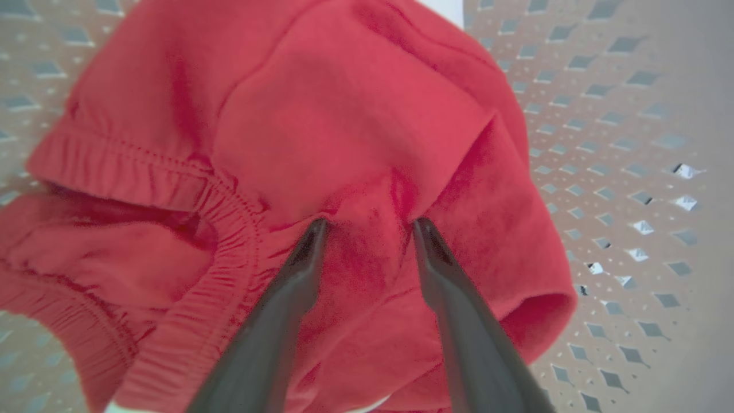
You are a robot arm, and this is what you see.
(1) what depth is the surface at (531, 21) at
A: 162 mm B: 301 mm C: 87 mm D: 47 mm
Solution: A
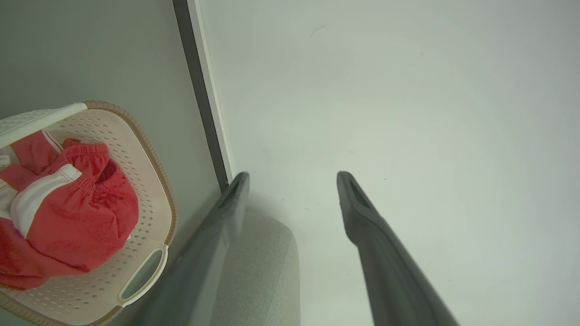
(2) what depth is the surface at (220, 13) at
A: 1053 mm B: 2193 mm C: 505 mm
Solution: C
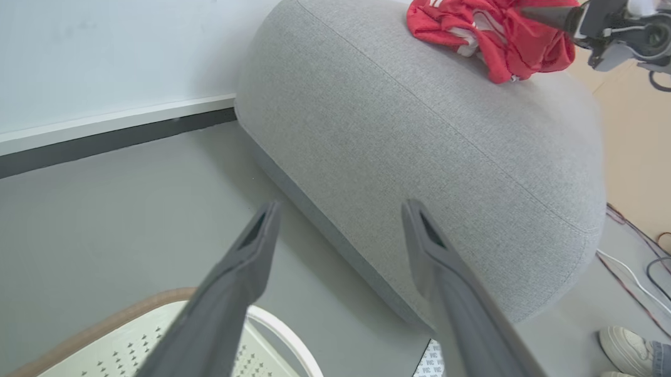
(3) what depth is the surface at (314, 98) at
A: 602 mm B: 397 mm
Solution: B
